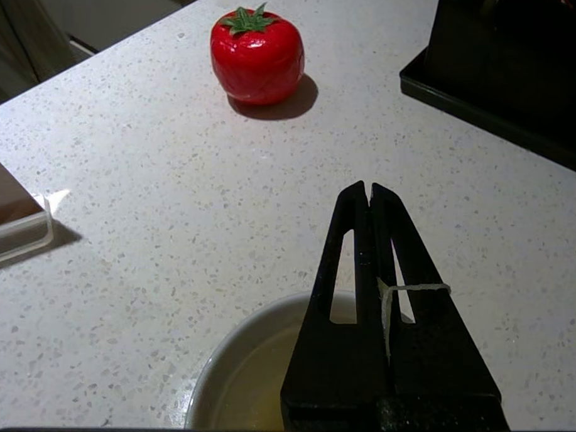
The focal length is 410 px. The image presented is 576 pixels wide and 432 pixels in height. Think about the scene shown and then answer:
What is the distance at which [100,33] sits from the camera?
3.319ft

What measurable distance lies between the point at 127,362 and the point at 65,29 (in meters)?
1.171

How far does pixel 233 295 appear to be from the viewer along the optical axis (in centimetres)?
25.7

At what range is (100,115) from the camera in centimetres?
36.5

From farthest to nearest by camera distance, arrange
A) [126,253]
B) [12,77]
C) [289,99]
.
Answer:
[12,77] → [289,99] → [126,253]

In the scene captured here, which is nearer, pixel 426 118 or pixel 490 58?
pixel 490 58

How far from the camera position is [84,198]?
1.021 ft

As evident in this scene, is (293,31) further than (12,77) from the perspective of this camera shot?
No

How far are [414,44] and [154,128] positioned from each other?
264 mm

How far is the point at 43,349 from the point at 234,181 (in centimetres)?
15.6

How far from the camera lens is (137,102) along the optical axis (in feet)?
1.224

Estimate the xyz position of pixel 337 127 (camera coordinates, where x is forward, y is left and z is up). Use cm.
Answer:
(34.1, -4.3, 7.4)

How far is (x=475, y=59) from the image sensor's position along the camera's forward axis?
0.301m

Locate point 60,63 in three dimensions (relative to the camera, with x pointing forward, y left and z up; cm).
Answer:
(132.4, 68.7, 46.7)

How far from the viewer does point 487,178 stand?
299 millimetres

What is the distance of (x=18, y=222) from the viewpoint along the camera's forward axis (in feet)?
0.954

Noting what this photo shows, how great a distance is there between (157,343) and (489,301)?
7.91 inches
